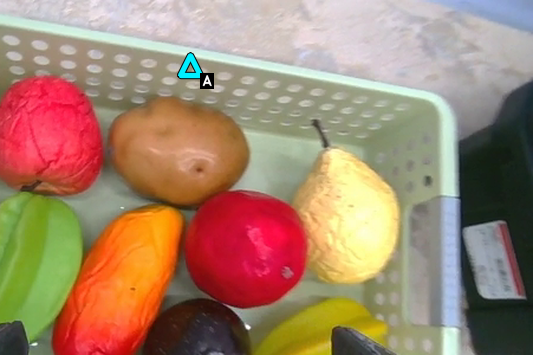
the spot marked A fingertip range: 19 cm
